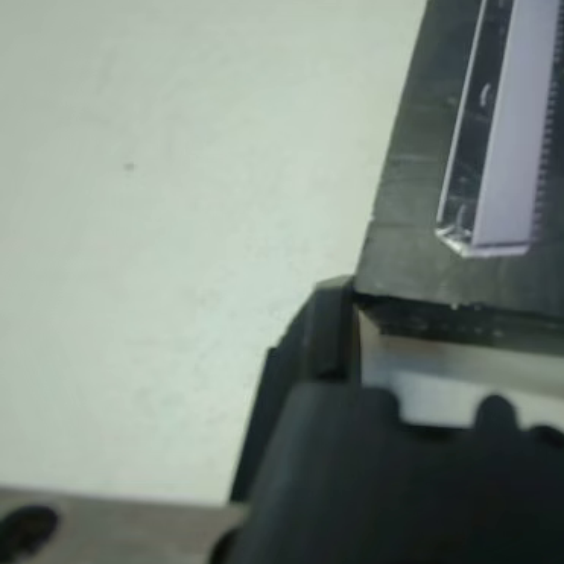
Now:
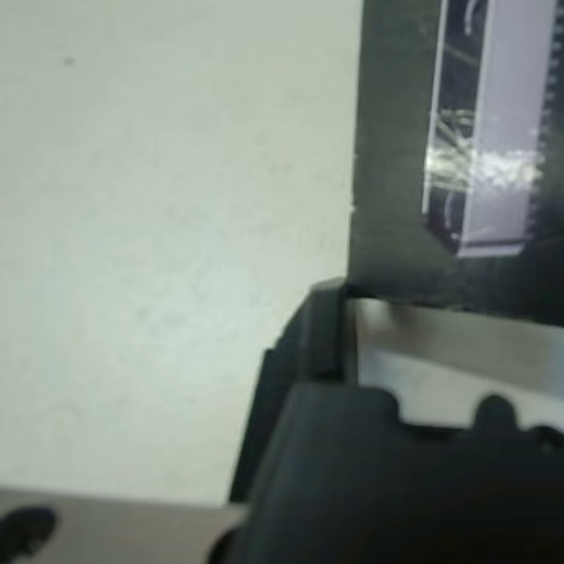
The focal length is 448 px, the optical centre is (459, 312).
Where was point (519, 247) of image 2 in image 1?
moved
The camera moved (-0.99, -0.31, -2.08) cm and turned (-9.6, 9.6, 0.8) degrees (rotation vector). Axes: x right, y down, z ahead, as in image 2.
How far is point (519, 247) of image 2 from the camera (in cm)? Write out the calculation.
Same point in image 1: it moved, so can't triangulate
Depth by eye ≈ 9.8 cm
